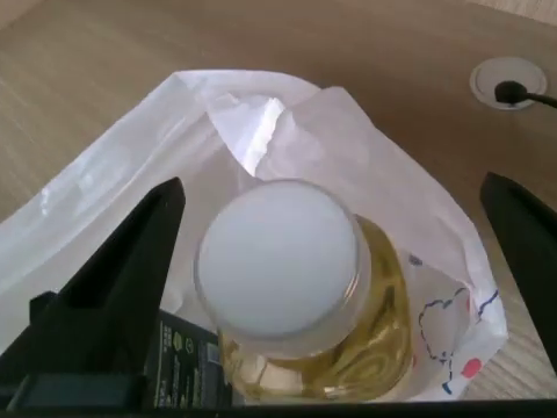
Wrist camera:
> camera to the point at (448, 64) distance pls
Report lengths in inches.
The point at (448, 64) sits about 12.8 in away.
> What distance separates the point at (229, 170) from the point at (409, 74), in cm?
Roughly 18.2 cm.
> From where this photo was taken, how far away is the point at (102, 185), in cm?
That's 24.2 cm.
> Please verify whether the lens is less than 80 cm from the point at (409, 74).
Yes
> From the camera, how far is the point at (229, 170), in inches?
It's 11.6 in away.
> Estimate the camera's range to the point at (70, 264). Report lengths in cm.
Around 24.4 cm.
